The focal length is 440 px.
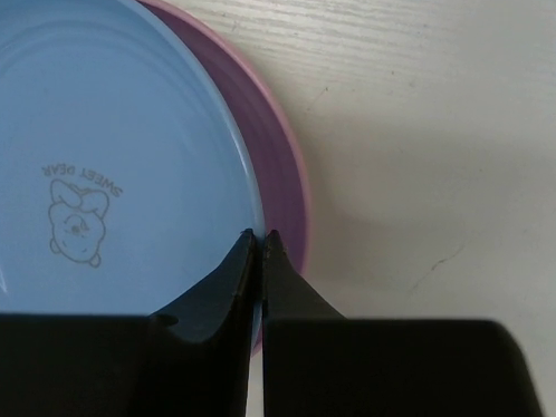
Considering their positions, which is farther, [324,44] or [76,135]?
[324,44]

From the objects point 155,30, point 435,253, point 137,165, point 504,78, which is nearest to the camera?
point 155,30

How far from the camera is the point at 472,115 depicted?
0.205 metres

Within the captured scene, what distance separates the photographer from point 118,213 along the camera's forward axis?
17.2 cm

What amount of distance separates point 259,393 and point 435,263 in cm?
19.4

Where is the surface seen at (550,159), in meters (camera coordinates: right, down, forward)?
(0.131, -0.023, 0.206)

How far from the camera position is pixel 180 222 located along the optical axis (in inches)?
6.55

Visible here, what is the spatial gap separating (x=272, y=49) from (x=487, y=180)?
123mm

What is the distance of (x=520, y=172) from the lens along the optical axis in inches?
8.25

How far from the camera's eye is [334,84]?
0.210 metres

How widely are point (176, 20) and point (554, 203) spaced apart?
7.71 inches

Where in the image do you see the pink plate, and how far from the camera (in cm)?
(283, 147), 19.9 cm

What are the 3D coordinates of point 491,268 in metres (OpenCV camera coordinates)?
(0.110, 0.031, 0.224)

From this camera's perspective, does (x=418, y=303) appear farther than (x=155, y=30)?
Yes

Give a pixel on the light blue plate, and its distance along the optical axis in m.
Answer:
(68,119), 0.168 m

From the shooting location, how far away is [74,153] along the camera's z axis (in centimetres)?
17.1

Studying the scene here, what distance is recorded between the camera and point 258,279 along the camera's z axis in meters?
0.101

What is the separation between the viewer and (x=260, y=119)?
0.652ft

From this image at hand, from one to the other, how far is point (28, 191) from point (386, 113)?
164 millimetres
